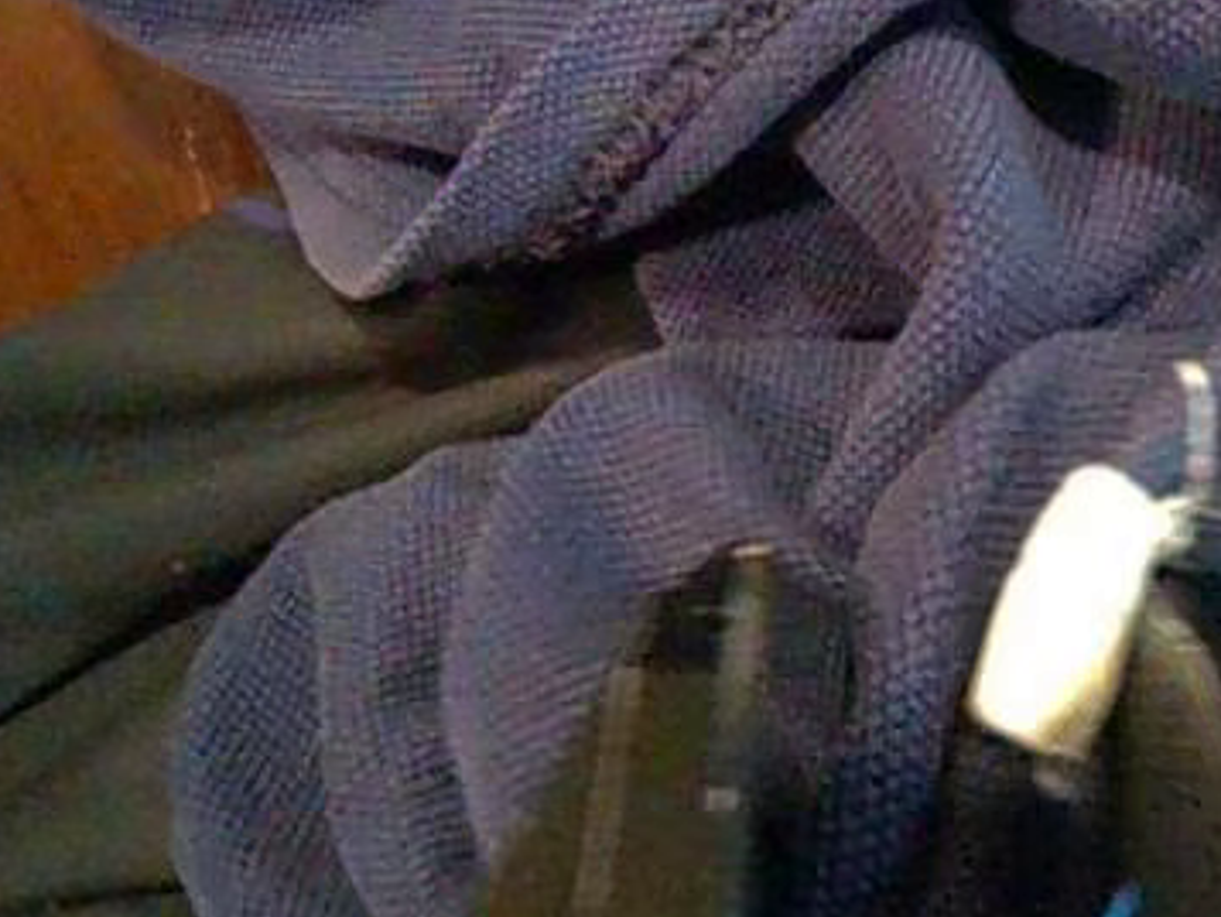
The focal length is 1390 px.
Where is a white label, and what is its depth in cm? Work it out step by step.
Position in the image: (1065, 607)
Endpoints: (1024, 744), (1117, 472)
Size in the image = sqrt((1117 - 1024)^2 + (744 - 472)^2) = 287 px
Actual size: about 1.8 cm
Depth = focal length * actual size / size in the image = 1390 * 1.8 / 287 = 8.7 cm
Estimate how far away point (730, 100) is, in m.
0.110
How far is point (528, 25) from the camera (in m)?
0.117
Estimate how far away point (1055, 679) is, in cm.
8.7
